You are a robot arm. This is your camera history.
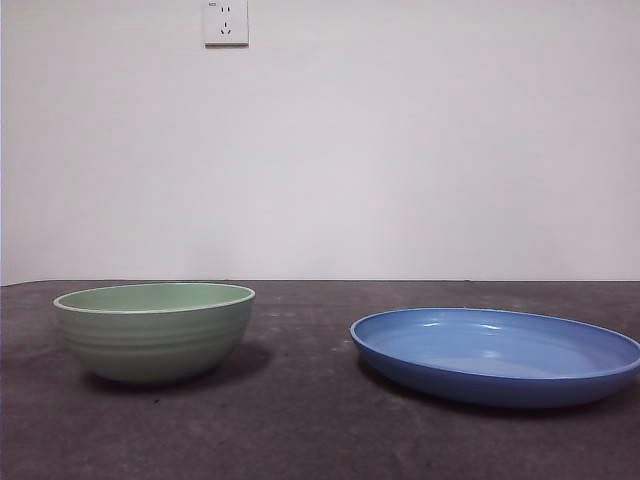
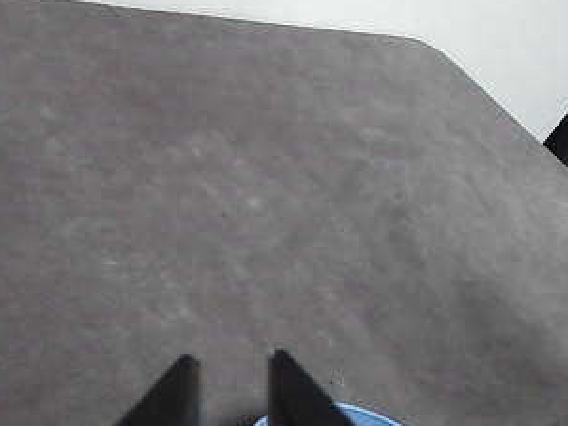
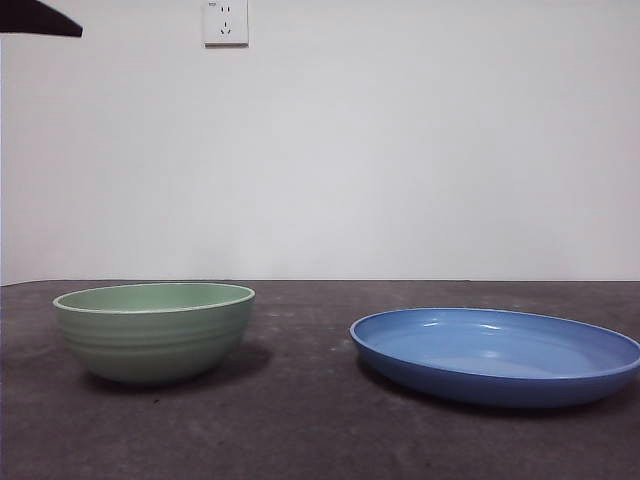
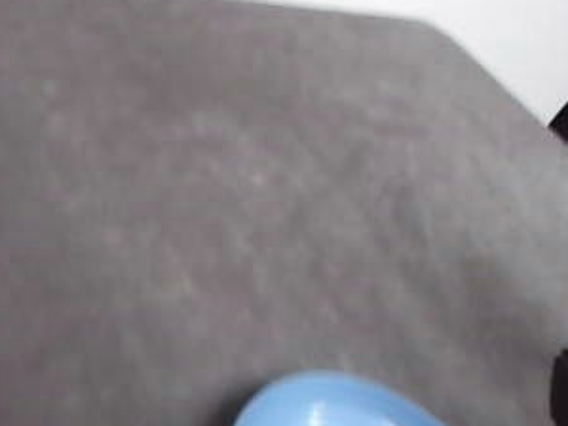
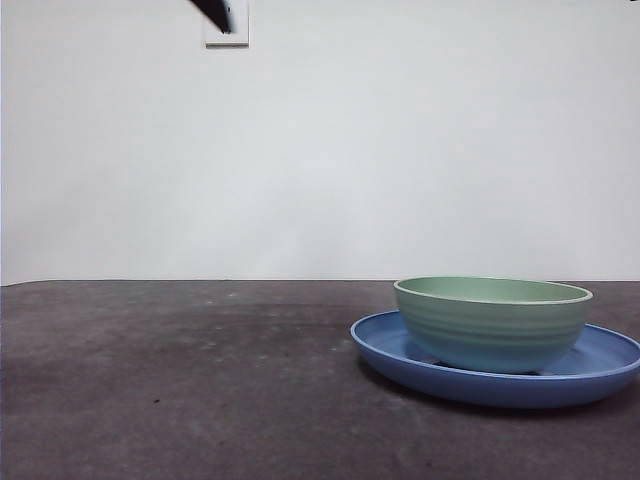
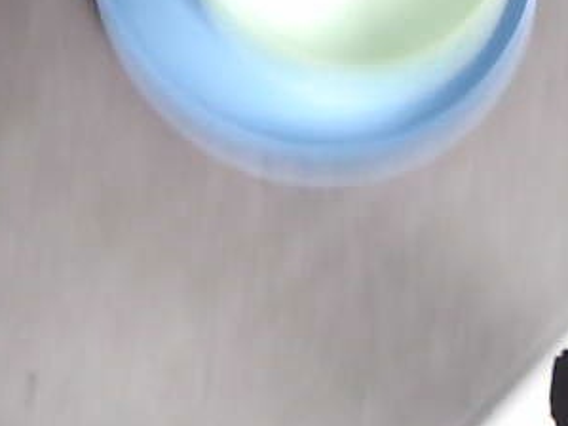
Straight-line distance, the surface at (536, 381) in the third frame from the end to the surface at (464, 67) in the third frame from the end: 0.559 m.
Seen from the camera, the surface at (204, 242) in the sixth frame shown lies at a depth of 0.382 m.
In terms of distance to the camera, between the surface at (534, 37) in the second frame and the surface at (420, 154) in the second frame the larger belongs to the surface at (534, 37) in the second frame.
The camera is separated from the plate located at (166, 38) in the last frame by 0.367 m.
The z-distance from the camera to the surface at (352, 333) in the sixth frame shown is 0.400 m.
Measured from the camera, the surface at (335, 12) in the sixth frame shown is 0.393 m away.
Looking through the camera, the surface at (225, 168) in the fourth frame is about 0.688 m away.
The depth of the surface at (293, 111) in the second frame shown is 0.859 m.
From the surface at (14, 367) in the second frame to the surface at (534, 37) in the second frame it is 1.069 m.
